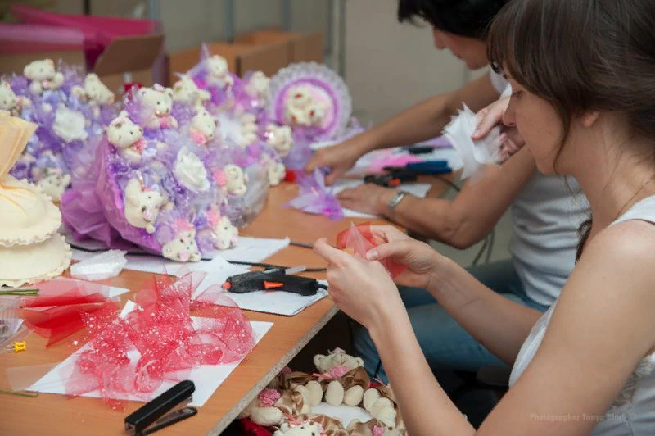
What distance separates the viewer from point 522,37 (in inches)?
40.1

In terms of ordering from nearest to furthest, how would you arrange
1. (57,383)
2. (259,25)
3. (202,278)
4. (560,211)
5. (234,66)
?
(57,383) → (202,278) → (560,211) → (234,66) → (259,25)

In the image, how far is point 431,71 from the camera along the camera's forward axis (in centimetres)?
473

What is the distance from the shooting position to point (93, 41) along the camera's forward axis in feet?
7.80

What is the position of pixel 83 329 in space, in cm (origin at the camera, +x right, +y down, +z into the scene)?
(-40, 18, 124)

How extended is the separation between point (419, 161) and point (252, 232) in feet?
2.60

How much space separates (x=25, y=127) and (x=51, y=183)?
13.2 inches

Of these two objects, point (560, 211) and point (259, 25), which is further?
point (259, 25)

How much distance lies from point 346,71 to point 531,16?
12.9 feet

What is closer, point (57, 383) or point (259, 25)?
point (57, 383)

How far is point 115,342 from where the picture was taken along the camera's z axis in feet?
3.77

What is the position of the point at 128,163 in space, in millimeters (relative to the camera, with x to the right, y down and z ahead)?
(-389, -107, 1479)

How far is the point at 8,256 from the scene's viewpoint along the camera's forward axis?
1.36 metres

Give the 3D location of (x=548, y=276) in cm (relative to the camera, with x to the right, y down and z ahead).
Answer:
(51, 14, 175)

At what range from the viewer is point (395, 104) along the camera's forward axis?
4.82 metres

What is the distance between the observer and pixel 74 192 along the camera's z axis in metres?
1.60

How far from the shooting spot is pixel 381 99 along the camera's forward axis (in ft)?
15.8

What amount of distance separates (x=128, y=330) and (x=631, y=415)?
2.48 feet

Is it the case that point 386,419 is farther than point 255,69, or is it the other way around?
point 255,69

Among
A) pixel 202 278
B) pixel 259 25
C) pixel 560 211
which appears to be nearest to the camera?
pixel 202 278

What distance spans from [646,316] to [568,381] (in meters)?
0.12

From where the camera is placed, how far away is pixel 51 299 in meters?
1.29

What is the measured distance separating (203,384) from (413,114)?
1.42 metres
